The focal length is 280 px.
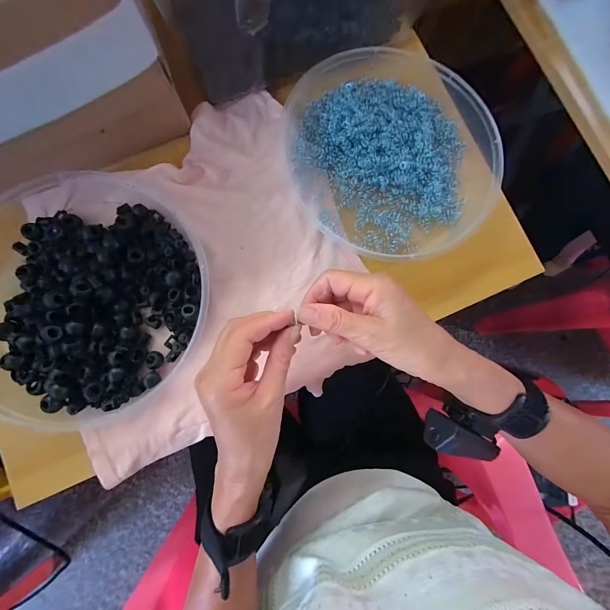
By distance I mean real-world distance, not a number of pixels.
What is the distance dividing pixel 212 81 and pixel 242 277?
221 millimetres

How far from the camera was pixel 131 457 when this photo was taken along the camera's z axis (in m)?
0.28

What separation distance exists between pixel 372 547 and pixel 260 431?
0.15 metres

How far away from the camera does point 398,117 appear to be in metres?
0.31

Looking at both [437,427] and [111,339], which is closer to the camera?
[437,427]

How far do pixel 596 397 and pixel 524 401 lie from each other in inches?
38.42

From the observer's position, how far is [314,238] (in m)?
0.31

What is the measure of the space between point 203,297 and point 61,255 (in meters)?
0.15

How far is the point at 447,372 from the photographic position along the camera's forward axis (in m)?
0.21

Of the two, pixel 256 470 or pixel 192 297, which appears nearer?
pixel 256 470

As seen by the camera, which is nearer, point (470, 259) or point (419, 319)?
point (419, 319)

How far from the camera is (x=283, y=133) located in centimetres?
31.9

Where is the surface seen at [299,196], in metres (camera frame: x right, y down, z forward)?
(-0.007, -0.121, 0.313)

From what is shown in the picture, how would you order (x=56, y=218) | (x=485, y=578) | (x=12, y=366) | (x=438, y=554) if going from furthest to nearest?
(x=56, y=218) → (x=12, y=366) → (x=438, y=554) → (x=485, y=578)

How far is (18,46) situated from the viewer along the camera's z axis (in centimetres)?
20.1

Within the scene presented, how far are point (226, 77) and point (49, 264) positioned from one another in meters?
0.27

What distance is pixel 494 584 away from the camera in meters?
0.19

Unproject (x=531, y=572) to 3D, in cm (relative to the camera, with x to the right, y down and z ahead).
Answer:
(17.0, 20.1, 21.2)

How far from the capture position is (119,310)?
28.0cm

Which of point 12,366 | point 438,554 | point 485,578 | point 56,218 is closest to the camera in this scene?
point 485,578

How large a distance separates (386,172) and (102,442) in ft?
1.32

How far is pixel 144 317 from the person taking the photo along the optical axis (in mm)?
289

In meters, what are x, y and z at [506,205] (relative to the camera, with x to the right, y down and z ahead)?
(0.231, -0.115, 0.326)
